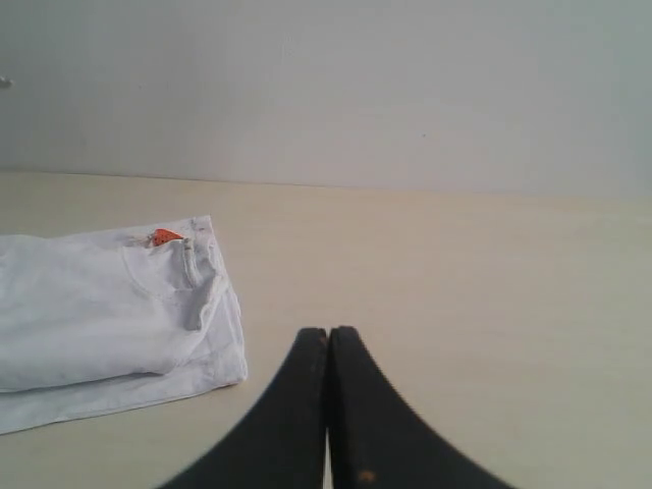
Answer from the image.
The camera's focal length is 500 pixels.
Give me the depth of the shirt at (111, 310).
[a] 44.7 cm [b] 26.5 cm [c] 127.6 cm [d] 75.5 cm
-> a
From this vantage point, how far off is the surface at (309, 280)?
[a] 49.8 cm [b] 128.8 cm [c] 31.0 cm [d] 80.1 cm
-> a
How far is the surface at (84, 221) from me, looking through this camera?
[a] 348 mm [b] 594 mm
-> b
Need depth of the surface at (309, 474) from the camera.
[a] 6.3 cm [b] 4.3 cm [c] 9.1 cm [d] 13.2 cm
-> a
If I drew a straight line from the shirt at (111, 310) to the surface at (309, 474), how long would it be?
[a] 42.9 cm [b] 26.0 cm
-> a
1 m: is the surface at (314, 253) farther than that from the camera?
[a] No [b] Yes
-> a
